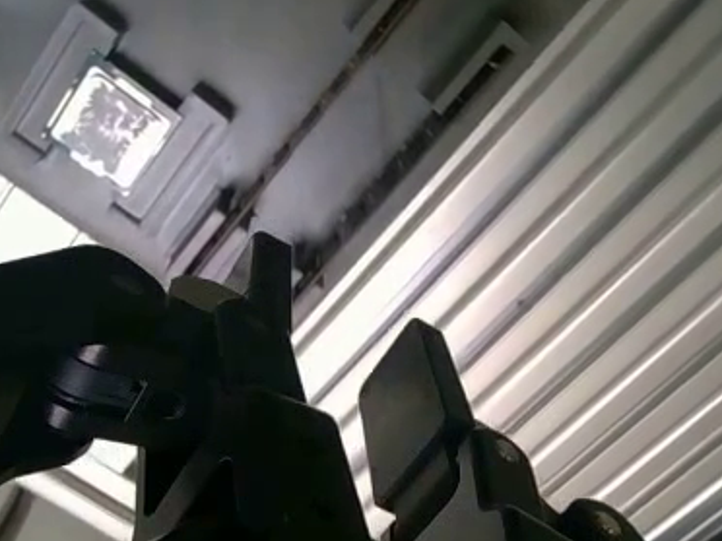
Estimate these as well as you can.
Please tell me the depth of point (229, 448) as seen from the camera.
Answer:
0.086 m or so.
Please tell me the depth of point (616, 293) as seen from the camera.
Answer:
0.329 m or so.
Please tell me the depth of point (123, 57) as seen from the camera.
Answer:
0.274 m or so.
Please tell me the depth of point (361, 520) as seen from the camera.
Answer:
0.082 m or so.
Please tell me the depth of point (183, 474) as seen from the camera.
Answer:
0.096 m or so.
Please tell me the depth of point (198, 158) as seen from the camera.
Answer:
0.282 m or so.
